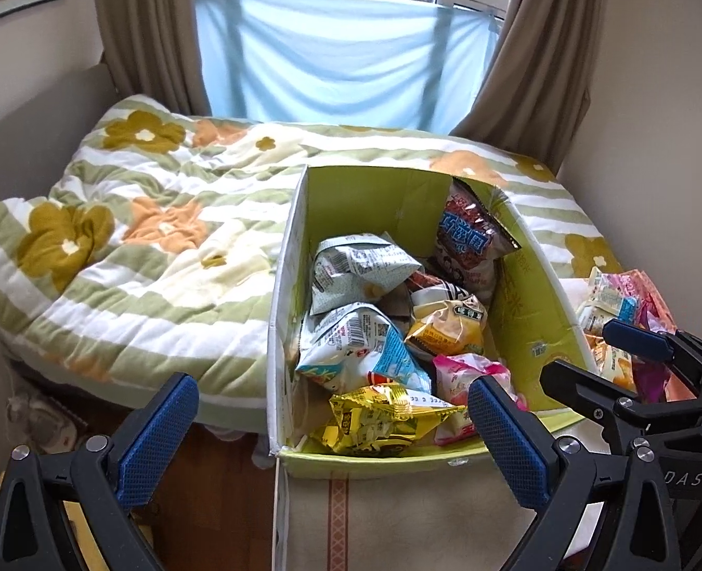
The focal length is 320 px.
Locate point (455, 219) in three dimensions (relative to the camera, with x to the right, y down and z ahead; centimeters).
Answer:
(11.7, -7.2, 33.7)

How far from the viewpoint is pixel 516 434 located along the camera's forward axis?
0.253 ft

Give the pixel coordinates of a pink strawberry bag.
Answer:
(465, 383)

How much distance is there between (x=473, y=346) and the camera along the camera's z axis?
0.957ft

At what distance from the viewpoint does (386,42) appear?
1.08m

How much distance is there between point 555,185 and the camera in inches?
41.24

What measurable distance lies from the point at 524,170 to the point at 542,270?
1046 mm

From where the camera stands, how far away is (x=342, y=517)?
0.22 m

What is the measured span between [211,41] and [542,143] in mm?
1555

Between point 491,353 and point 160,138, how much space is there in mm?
1083

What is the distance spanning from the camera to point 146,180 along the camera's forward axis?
713mm

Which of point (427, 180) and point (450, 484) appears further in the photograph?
point (427, 180)

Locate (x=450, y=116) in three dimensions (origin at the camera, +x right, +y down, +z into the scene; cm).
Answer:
(48.9, -81.7, 134.5)

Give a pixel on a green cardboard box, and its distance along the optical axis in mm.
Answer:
(537, 305), 282 mm

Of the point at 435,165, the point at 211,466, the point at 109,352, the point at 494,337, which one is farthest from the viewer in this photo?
the point at 435,165

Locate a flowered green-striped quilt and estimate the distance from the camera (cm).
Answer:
(127, 258), 58.2 cm

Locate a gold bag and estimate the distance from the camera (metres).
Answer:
(381, 425), 0.183 metres

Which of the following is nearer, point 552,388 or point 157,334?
point 552,388

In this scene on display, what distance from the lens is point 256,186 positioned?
2.736 feet

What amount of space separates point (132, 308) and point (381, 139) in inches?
37.77

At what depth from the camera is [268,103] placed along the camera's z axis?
1244 mm
